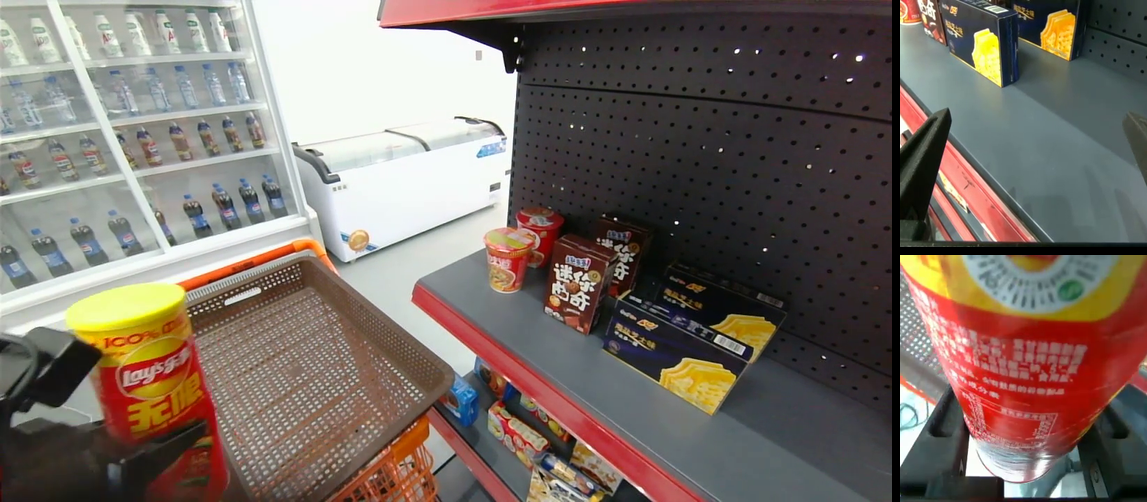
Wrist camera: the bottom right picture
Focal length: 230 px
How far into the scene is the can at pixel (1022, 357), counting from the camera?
4.3 cm.
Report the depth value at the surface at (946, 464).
6.7 cm.
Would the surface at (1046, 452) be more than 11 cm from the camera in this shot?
No.
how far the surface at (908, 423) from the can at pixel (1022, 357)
122.2 cm.
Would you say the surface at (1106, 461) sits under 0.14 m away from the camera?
Yes.
